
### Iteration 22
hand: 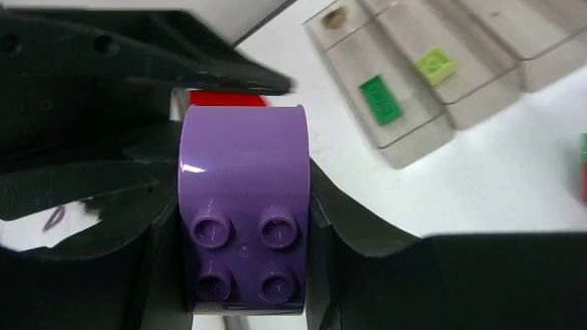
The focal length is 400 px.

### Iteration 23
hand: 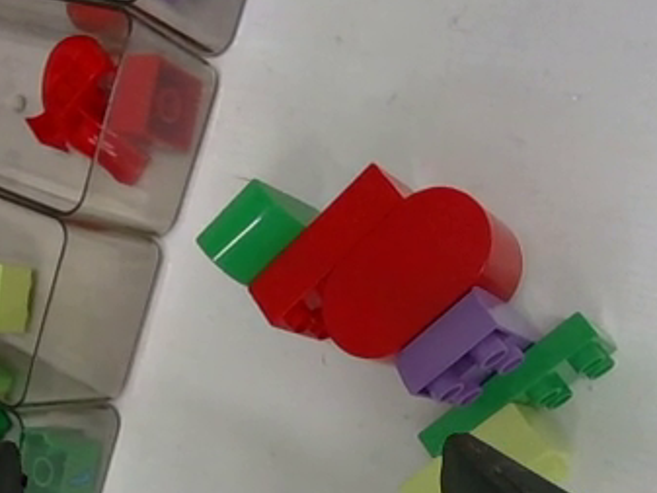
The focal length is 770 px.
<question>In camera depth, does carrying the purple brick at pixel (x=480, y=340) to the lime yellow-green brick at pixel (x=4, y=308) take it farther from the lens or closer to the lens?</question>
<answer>farther</answer>
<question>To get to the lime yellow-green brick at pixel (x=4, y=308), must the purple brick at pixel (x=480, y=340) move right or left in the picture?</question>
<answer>left</answer>
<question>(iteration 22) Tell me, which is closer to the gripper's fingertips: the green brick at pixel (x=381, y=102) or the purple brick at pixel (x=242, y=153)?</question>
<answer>purple brick</answer>
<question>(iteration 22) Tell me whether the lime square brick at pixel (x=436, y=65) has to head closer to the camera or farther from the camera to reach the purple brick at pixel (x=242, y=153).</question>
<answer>closer</answer>
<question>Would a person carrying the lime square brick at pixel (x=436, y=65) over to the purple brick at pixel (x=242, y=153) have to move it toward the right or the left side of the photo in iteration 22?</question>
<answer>left</answer>
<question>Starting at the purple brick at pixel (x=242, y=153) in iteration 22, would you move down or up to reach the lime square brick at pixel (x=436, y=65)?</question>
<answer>up</answer>
